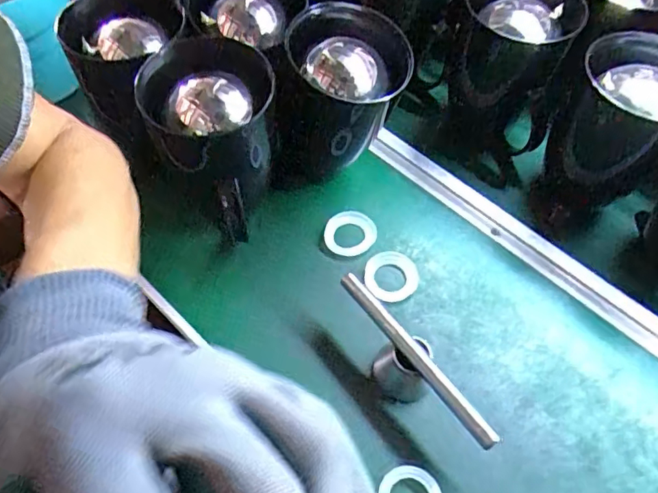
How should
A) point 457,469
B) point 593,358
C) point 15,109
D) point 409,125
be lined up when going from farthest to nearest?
point 409,125 > point 593,358 > point 457,469 > point 15,109

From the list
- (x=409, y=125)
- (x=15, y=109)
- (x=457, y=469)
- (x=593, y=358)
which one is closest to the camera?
(x=15, y=109)

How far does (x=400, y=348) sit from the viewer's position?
49.7 centimetres

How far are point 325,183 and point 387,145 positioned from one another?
97 mm

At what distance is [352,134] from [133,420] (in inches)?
19.89

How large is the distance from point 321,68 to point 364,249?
0.210 meters

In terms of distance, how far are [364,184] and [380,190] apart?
0.077 feet

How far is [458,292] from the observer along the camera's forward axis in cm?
60.5

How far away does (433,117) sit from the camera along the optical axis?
78.4 cm

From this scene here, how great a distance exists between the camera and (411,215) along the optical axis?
25.52 inches

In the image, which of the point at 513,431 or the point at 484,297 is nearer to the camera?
the point at 513,431

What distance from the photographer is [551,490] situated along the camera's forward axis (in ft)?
1.639

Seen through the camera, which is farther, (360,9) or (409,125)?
(409,125)

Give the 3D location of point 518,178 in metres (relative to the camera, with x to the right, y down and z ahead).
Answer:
(0.249, -0.090, 0.703)

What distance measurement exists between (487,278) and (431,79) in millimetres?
325

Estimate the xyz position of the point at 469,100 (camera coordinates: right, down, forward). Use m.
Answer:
(0.197, -0.206, 0.751)

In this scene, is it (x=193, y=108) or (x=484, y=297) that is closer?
(x=193, y=108)

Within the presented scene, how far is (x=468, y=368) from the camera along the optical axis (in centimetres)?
56.0

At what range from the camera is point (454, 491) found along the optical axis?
506mm

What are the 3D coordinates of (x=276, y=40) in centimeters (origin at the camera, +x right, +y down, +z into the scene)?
(-5.8, -22.8, 58.5)

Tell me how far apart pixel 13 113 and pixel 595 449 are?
557 mm

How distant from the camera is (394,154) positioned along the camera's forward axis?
694 mm

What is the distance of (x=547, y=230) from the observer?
0.688 m
